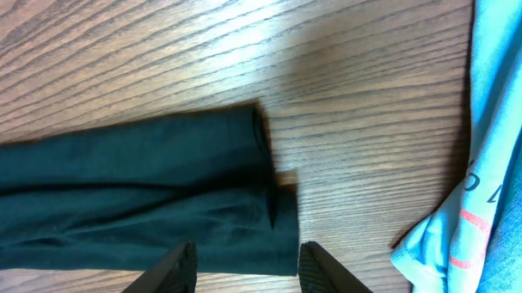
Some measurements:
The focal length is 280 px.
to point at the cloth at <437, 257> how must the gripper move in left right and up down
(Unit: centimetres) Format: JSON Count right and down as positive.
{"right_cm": 15.8, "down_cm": 10.4}
